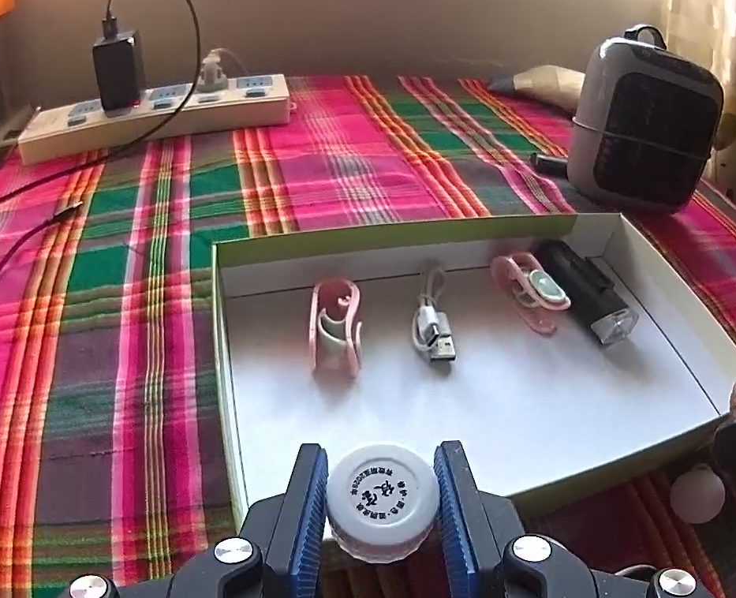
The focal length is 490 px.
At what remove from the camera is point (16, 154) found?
372mm

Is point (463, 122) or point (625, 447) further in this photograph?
point (463, 122)

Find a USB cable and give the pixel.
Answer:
[435,334]

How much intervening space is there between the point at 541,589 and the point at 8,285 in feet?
1.004

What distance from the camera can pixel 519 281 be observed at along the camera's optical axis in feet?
0.790

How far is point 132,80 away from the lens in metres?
0.359

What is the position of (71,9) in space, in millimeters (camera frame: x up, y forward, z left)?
(351, 423, 351)

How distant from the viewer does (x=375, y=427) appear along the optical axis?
0.630 ft

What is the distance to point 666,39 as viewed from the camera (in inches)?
18.93

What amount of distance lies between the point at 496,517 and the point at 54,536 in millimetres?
165

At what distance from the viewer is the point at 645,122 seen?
0.296 metres

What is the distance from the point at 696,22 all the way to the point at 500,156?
386mm

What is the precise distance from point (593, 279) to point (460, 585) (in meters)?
0.204

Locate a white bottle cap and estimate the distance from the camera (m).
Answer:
(381,499), 0.103 m

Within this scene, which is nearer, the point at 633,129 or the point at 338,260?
the point at 338,260

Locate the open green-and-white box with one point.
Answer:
[655, 436]

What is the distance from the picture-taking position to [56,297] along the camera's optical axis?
233 mm

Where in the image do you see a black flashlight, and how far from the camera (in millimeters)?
(588, 302), 235 millimeters

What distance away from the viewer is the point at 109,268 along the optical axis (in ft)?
0.831

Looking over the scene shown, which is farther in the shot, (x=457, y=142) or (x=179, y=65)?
(x=179, y=65)

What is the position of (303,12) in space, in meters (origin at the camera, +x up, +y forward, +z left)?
(0.349, 0.514, 0.079)

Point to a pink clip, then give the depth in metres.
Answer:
[334,330], 0.216 metres
